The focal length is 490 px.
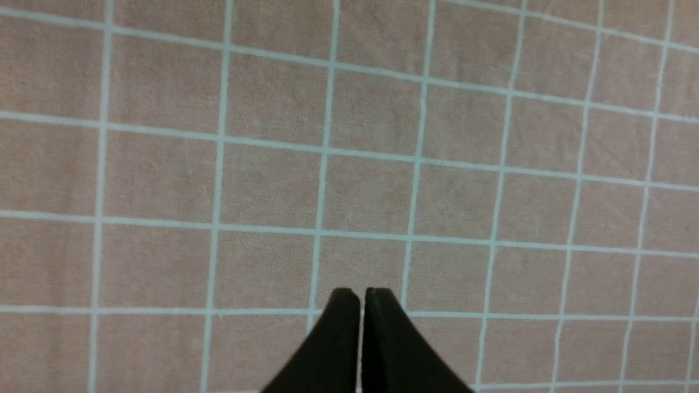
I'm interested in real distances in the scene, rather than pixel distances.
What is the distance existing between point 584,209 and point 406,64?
138 mm

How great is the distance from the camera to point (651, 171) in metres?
0.303

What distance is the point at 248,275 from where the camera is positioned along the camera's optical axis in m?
0.237

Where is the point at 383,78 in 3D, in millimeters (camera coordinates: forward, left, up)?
(246, -15, 62)

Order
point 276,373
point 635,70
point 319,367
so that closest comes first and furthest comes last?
1. point 319,367
2. point 276,373
3. point 635,70

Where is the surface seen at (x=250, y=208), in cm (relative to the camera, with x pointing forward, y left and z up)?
(23.3, 4.8, -0.3)

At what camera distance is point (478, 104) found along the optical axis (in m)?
0.263

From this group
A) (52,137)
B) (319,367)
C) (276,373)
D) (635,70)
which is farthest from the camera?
(635,70)

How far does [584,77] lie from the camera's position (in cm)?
28.2

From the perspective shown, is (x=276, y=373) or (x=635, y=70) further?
(x=635, y=70)

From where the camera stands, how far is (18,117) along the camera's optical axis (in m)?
0.202

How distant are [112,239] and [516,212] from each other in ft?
0.677

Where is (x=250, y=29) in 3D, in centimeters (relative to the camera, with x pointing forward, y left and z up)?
(22.5, 4.6, 7.9)

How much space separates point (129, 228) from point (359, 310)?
154mm

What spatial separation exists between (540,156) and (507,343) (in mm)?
108

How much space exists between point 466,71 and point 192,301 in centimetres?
17.9

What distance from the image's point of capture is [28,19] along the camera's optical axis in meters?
0.199

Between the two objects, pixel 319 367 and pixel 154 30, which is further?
pixel 154 30

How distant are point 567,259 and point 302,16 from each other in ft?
0.659

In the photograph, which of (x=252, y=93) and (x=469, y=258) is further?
(x=469, y=258)

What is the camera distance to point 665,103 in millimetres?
303

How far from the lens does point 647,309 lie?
31.2 cm

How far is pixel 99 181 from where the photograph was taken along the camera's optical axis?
214 millimetres
